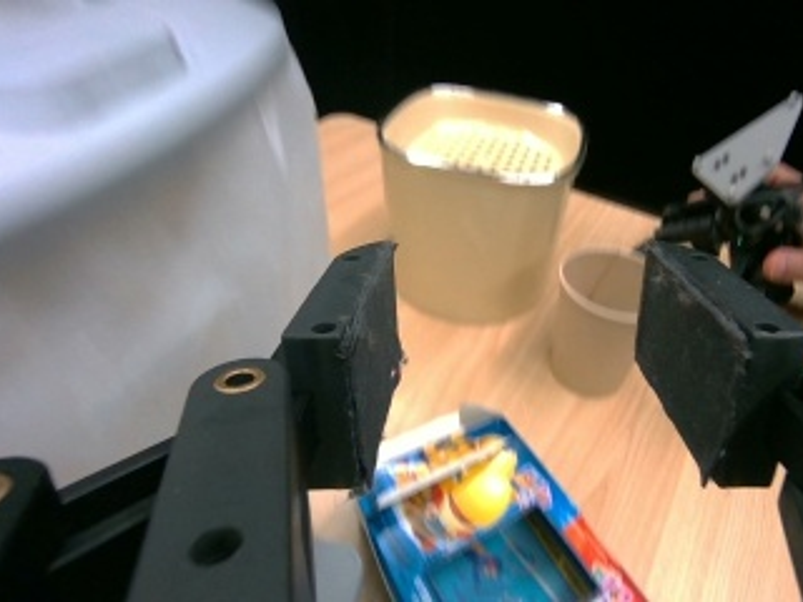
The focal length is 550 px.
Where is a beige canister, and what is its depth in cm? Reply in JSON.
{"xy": [483, 199], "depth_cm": 34.8}
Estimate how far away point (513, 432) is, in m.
0.295
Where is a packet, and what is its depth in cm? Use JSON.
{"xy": [490, 515], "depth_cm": 26.1}
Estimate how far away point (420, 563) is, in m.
0.244
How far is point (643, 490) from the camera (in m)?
0.323
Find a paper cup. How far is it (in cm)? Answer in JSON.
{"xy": [595, 322], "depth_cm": 32.5}
